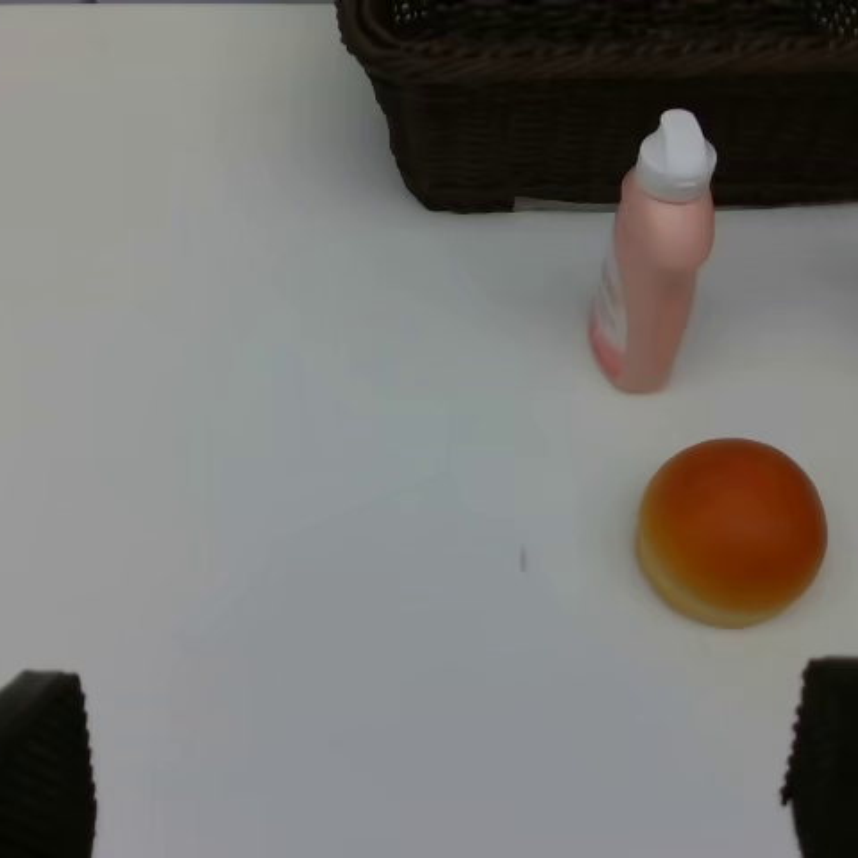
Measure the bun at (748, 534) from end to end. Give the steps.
Real size ~ 6.6 cm
Edges: (637, 534), (826, 534)
Apparent size = 826 - 637 = 189 px
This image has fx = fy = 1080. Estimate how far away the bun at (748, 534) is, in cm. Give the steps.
Distance = focal length * real size / apparent size = 1080 * 6.6 / 189 = 37.7 cm
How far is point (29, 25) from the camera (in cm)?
62.5
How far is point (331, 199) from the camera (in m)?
0.548
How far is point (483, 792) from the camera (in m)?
0.379
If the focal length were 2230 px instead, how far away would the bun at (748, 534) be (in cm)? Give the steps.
Distance = focal length * real size / apparent size = 2230 * 6.6 / 189 = 77.9 cm
